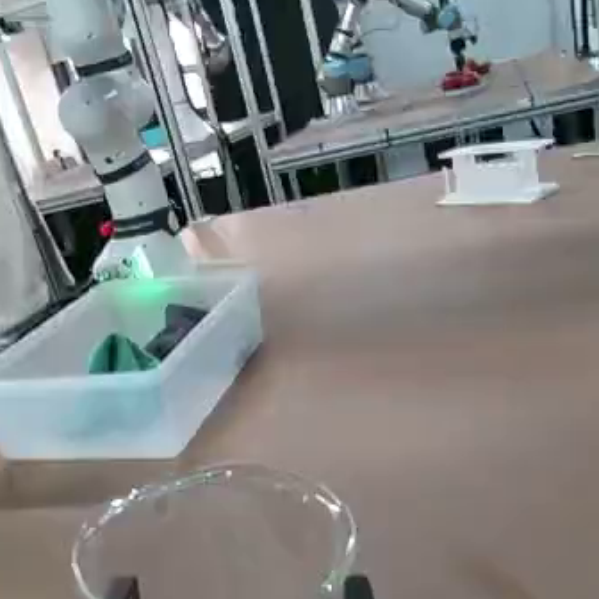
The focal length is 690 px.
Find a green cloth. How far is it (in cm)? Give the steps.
Pixel: (118, 355)
Opposite edges: (93, 353), (148, 353)
Span in the image = 148 - 93 = 55 px
True span ~ 6.4 cm
Depth = focal length * true span / span in the image = 690 * 6.4 / 55 = 80.3 cm
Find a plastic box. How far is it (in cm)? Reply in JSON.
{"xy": [47, 410], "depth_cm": 71.3}
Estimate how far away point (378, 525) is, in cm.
52.2
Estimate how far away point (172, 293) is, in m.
0.97
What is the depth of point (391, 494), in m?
0.56
